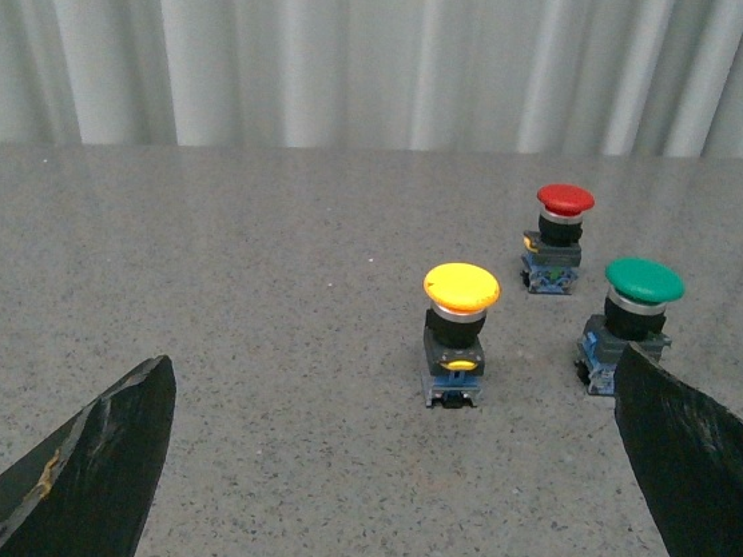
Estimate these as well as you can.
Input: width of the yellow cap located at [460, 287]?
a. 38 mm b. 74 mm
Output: a.
